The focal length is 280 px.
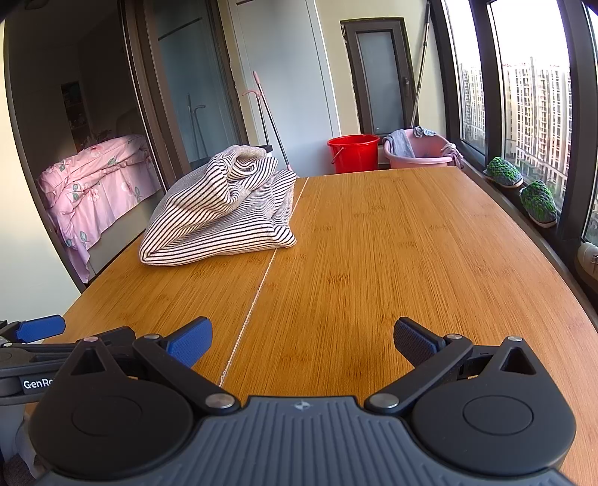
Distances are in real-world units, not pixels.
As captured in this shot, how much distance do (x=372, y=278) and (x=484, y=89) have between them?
1338 mm

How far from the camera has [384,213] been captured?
1.040 ft

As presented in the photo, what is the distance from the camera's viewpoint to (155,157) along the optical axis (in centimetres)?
114.6

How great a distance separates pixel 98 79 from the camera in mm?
2259

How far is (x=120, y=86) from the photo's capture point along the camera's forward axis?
2.30 meters

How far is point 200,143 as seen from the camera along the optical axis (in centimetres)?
179.5

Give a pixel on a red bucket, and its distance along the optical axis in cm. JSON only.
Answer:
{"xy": [353, 153], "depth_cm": 159.5}

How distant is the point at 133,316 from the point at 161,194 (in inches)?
73.84

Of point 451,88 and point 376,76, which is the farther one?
point 376,76

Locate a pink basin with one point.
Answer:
(420,153)

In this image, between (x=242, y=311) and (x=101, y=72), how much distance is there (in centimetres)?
390.1

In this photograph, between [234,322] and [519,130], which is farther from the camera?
[519,130]

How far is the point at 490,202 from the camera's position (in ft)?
0.97

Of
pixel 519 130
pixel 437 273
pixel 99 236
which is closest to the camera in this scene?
pixel 437 273

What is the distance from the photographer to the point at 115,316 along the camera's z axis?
23.5cm

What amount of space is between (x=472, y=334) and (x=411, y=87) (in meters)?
1.92

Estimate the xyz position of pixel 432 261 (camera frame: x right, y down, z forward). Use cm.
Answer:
(11.2, 0.7, 22.4)

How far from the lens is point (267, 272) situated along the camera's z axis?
256 mm

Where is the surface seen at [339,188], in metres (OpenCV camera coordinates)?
(0.055, -0.099, 0.414)
